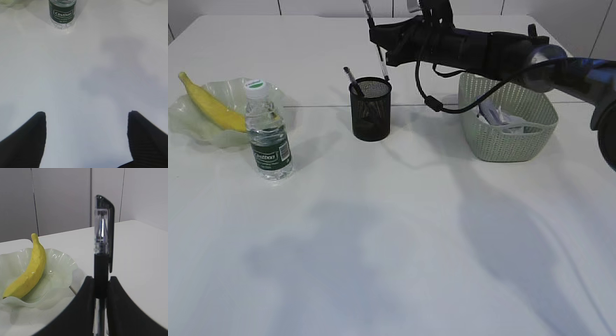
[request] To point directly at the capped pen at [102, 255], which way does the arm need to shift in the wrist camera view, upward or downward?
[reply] up
